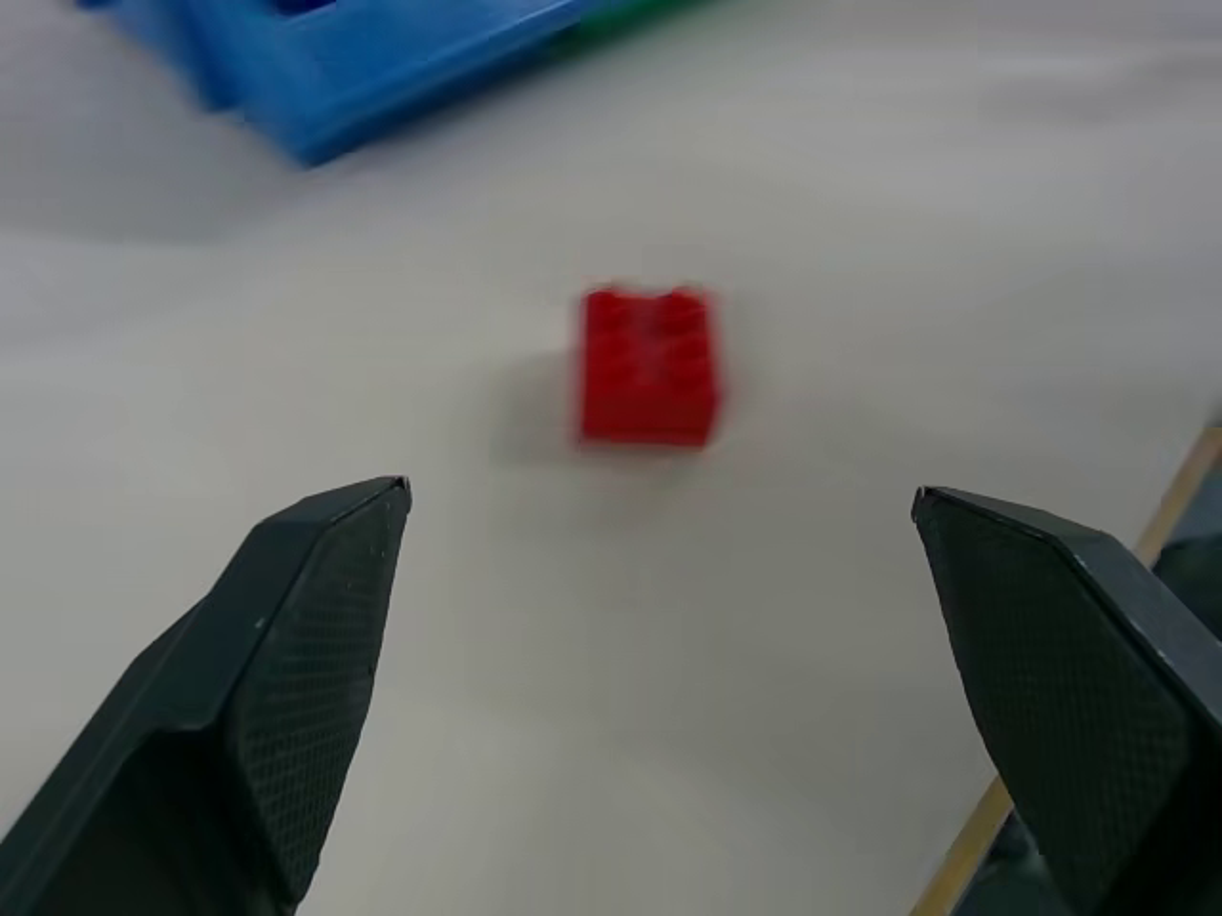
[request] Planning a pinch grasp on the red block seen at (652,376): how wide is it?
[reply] 31 mm
